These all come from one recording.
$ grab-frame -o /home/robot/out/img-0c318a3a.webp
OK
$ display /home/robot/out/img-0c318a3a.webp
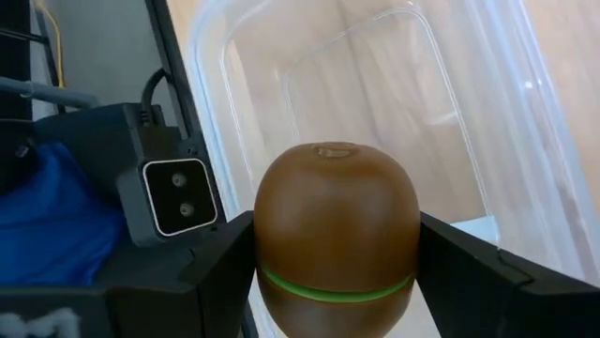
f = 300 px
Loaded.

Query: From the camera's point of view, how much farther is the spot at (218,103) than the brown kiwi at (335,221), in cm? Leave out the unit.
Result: 6.0
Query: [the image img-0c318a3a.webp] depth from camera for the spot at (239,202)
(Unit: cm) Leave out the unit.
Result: 13.4
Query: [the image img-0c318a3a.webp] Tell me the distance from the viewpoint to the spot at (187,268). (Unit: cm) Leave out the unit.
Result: 6.6
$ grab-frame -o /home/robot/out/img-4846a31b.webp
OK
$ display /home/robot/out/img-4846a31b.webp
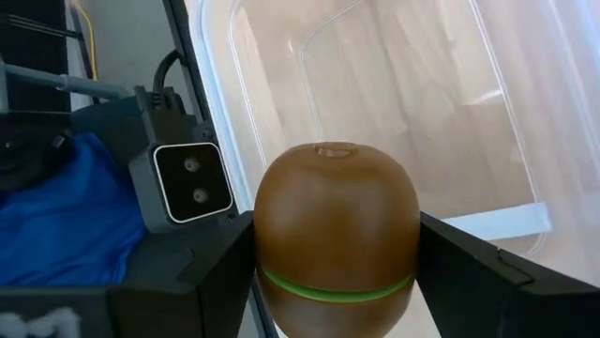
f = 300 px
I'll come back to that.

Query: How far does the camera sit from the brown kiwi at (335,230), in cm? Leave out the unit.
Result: 8.3
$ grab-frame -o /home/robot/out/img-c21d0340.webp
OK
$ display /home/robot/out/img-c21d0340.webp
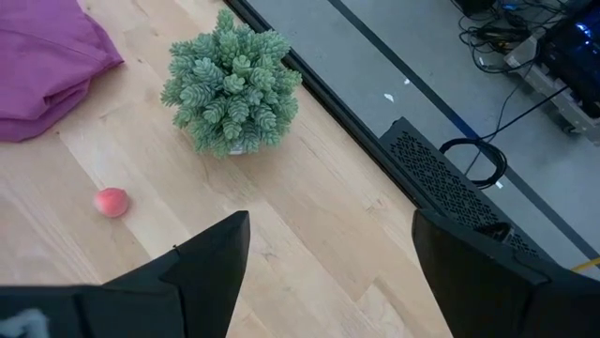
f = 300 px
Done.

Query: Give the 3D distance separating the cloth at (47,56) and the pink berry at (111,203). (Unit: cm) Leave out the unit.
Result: 20.4
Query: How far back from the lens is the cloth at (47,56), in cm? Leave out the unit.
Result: 36.8
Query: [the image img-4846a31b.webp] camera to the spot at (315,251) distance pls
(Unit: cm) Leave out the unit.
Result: 8.3
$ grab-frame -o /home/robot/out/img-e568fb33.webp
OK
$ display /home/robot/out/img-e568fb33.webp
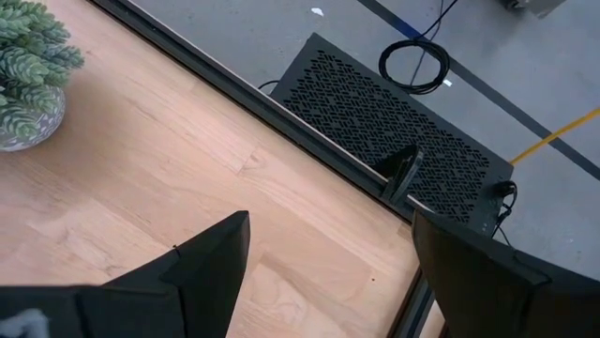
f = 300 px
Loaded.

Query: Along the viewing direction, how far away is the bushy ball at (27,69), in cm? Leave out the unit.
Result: 20.9
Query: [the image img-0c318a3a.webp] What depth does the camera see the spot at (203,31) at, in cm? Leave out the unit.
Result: 13.6
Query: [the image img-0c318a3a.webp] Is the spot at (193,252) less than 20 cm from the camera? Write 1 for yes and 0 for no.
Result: 1
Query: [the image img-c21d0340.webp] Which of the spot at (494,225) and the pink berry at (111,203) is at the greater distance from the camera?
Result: spot at (494,225)
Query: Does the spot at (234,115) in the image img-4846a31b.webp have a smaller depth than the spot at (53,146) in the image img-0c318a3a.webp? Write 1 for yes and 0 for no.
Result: 1
